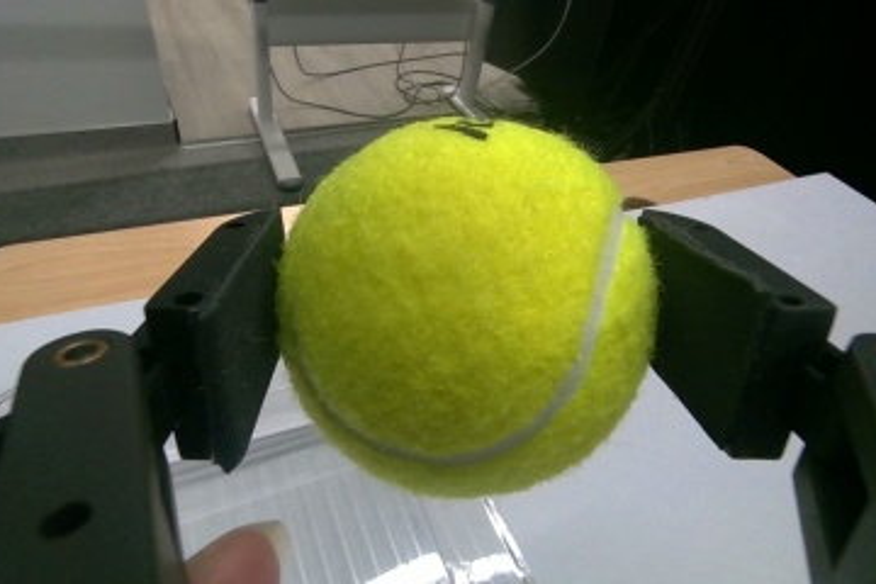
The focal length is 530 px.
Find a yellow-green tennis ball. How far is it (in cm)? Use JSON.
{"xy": [465, 273], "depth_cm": 6.0}
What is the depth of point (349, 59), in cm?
239.8
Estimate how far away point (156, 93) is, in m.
1.597
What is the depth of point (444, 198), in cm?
6.2
